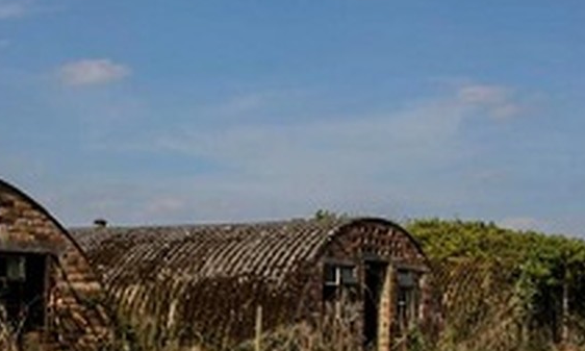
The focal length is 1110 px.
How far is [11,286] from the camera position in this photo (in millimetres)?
14158

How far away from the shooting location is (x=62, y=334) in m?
14.6

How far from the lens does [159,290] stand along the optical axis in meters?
20.7

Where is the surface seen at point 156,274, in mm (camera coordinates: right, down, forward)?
(-2652, 1932, 21501)

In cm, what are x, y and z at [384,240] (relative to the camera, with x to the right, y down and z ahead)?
(181, 128, 2179)

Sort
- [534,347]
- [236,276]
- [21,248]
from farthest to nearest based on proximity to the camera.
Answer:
[534,347]
[236,276]
[21,248]

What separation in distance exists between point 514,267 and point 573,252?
2547mm

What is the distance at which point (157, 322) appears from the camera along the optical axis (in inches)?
708

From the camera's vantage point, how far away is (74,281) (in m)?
14.8

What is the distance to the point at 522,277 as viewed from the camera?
82.2 ft

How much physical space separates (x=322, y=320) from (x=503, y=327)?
16.5ft

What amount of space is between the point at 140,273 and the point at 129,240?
7.90 feet

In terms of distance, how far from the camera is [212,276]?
20.6 m

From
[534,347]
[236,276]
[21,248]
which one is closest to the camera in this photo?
[21,248]

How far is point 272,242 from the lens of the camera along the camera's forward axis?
20836mm

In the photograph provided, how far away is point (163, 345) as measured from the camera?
15901mm

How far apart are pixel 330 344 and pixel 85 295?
5145mm

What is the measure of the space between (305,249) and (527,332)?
22.7 feet

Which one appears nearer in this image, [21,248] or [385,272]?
[21,248]

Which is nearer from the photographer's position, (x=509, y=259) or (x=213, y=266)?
(x=213, y=266)

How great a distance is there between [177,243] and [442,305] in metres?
5.70

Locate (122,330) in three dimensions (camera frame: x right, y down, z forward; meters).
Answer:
(-2.34, 2.14, 15.10)
